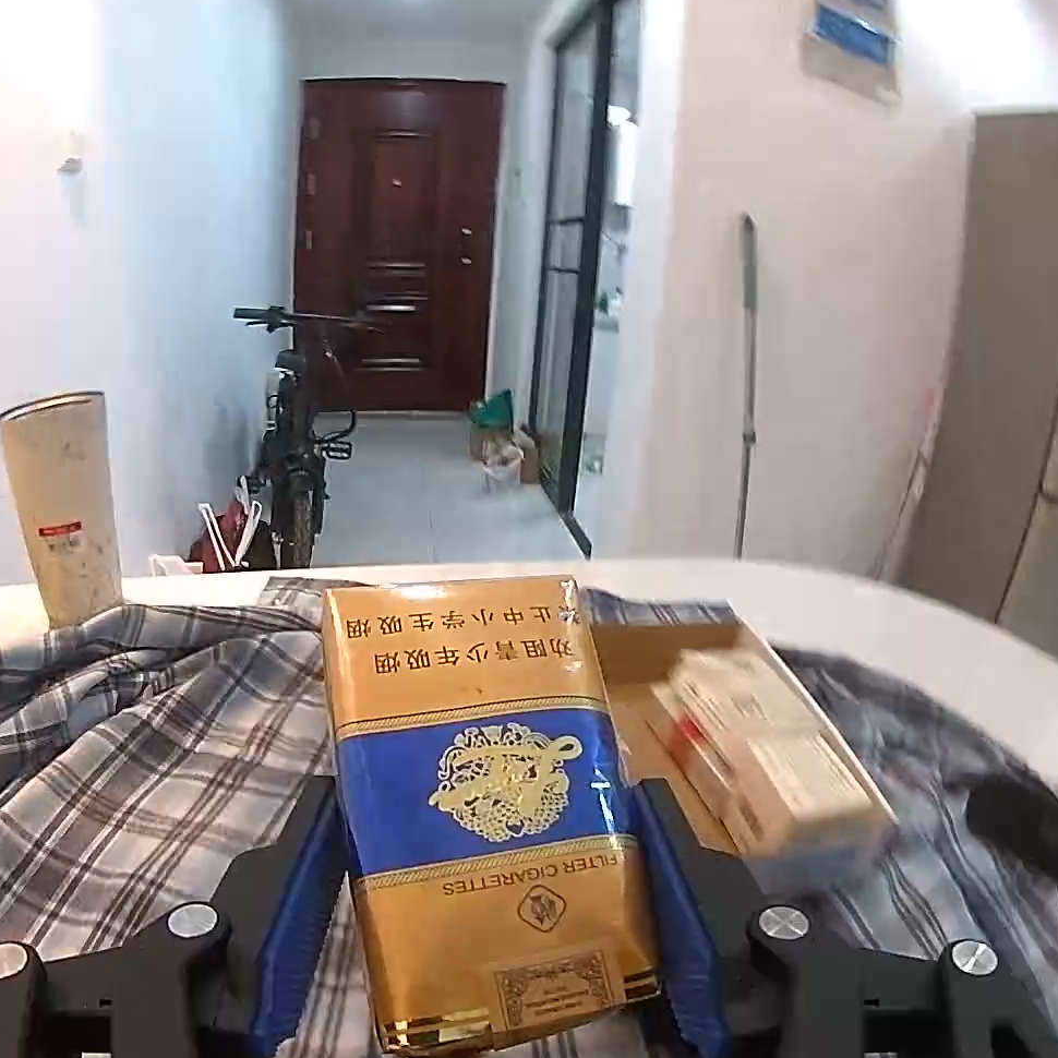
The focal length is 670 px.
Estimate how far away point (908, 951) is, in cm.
23.4
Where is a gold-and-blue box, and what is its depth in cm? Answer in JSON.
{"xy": [497, 874], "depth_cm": 9.6}
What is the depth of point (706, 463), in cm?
160.4
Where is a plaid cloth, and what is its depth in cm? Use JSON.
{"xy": [80, 785], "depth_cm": 29.3}
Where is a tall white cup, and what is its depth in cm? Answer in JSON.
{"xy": [55, 441], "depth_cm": 36.8}
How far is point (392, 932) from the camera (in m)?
0.091
